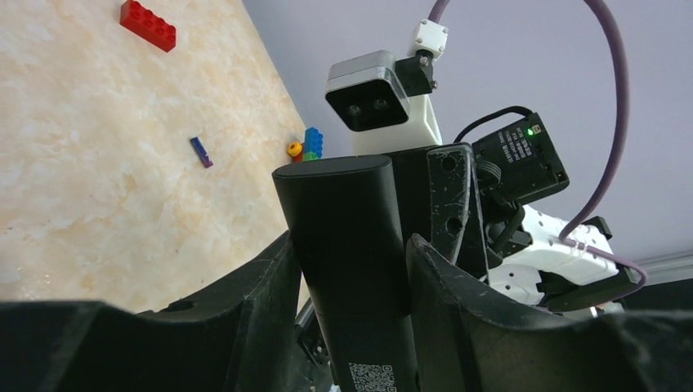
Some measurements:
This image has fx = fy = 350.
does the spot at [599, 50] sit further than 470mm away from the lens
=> yes
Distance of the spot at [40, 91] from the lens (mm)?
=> 333mm
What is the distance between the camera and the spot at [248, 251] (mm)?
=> 499mm
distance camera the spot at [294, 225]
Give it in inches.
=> 5in
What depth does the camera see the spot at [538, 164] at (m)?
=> 0.25m
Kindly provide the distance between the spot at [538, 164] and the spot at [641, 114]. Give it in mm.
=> 558mm
